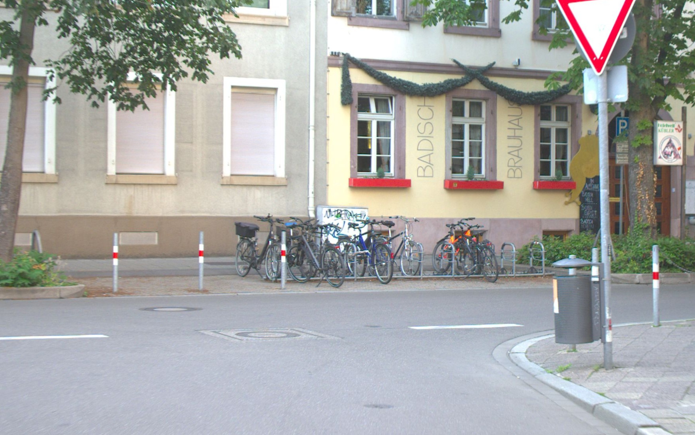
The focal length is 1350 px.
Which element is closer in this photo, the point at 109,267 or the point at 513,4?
the point at 109,267

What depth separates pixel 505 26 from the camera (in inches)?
1252

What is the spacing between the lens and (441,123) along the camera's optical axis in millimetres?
31031

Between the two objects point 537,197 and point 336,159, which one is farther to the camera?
point 537,197

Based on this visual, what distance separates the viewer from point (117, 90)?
1089 inches

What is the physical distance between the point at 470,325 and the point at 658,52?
11273 mm

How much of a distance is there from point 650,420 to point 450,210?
2192 cm

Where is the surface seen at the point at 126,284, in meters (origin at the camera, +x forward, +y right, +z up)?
(23.60, -3.85, -1.16)

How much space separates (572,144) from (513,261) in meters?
6.94

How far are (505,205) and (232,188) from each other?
683 centimetres

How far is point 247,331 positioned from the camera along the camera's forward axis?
15.6m

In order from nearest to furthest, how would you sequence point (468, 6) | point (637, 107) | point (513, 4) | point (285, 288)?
point (285, 288), point (468, 6), point (637, 107), point (513, 4)

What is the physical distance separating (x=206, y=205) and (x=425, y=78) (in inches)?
237

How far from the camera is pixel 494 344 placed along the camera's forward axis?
14.8 m

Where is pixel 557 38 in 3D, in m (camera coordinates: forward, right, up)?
(32.49, 5.06, 4.26)

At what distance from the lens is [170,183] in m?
28.2

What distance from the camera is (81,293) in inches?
816

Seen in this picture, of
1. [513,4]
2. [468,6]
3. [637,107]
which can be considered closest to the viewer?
[468,6]

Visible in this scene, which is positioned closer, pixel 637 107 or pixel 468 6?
pixel 468 6

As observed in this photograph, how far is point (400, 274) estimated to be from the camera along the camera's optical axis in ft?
83.2

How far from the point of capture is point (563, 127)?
107 feet

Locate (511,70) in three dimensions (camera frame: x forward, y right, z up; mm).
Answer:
(31806, 3849, 3430)

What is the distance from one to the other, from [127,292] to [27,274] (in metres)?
1.73
